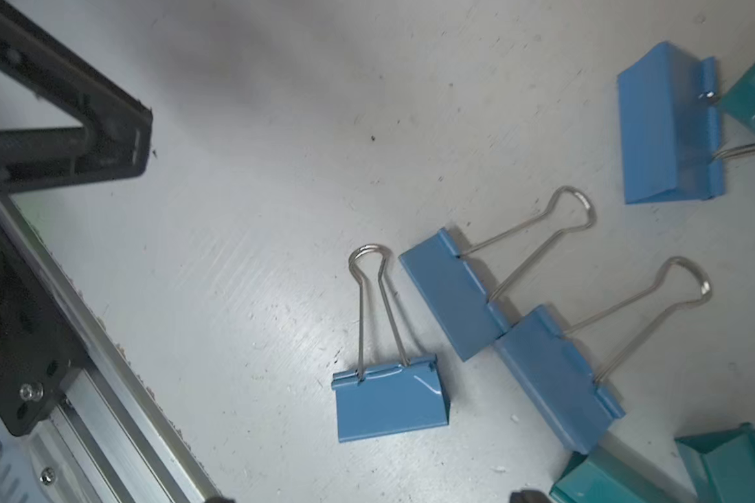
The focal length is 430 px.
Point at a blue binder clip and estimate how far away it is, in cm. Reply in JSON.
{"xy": [465, 309], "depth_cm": 18.0}
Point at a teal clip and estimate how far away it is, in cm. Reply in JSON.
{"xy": [604, 492], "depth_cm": 16.0}
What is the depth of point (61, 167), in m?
0.115
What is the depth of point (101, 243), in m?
0.257
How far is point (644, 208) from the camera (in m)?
0.171
